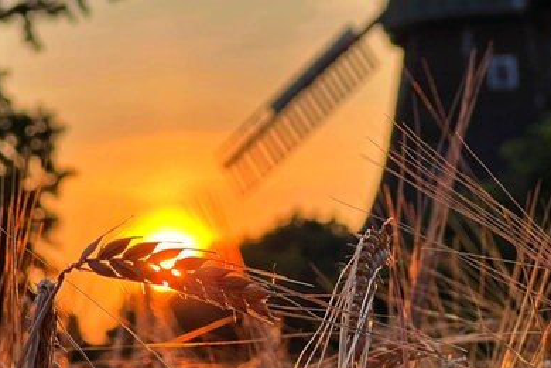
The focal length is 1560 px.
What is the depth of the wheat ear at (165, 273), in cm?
205.7
